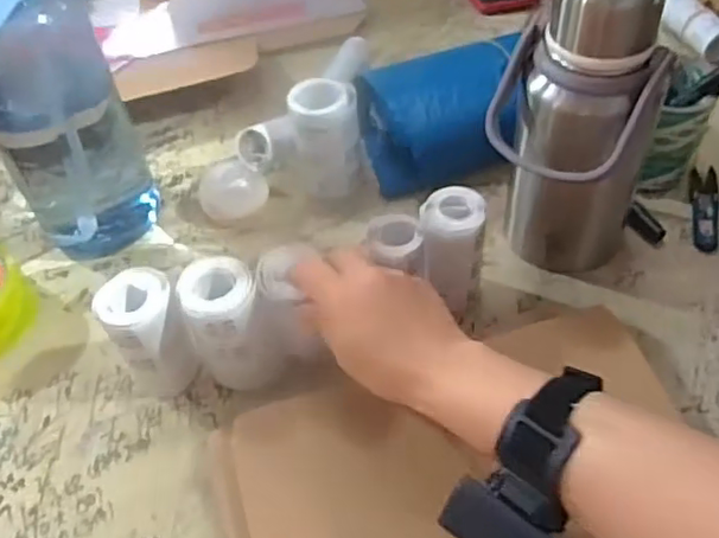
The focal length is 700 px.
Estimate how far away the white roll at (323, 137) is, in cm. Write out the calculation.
Opposite edges: (319, 77), (329, 198)
Real size ≈ 10.8 cm
Apparent size = √((329 − 319)² + (198 − 77)²) = 121 px
Distance = focal length × real size ÷ apparent size = 700 × 10.8 ÷ 121 = 62.5 cm
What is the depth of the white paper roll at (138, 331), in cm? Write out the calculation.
Opposite edges: (117, 274), (187, 386)
Real size ≈ 9.5 cm
Apparent size = √((187 − 117)² + (386 − 274)²) = 132 px
Distance = focal length × real size ÷ apparent size = 700 × 9.5 ÷ 132 = 50.4 cm
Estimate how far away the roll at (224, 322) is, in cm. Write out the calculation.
Opposite edges: (202, 258), (255, 389)
Real size ≈ 10.1 cm
Apparent size = √((255 − 202)² + (389 − 258)²) = 141 px
Distance = focal length × real size ÷ apparent size = 700 × 10.1 ÷ 141 = 50.1 cm
